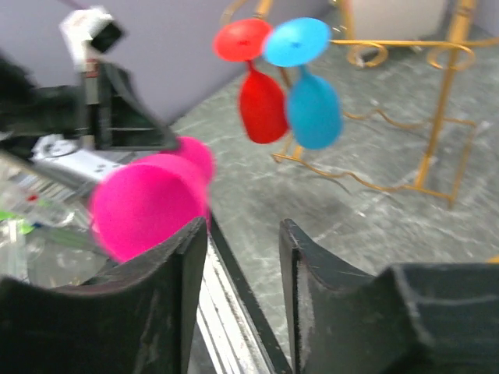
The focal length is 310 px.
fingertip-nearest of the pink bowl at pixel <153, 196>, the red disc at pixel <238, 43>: the pink bowl
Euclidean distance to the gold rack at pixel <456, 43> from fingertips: 274 millimetres
